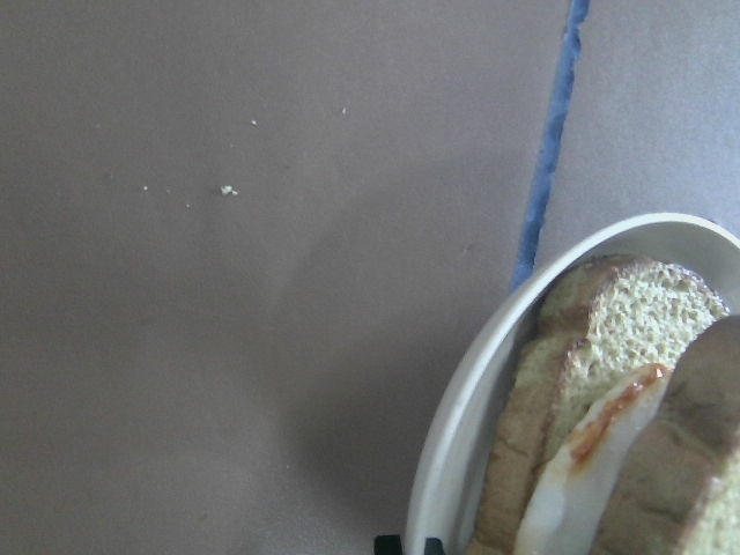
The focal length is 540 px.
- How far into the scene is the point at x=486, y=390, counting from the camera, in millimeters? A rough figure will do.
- roughly 166 millimetres
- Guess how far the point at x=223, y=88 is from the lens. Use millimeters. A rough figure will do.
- roughly 174 millimetres
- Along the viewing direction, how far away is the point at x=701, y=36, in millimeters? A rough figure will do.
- roughly 250 millimetres
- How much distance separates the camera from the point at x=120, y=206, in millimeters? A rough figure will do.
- roughly 165 millimetres
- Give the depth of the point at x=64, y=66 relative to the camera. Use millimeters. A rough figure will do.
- roughly 157 millimetres
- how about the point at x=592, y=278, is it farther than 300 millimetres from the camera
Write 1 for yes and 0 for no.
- 0
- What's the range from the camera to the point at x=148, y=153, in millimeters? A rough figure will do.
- roughly 167 millimetres
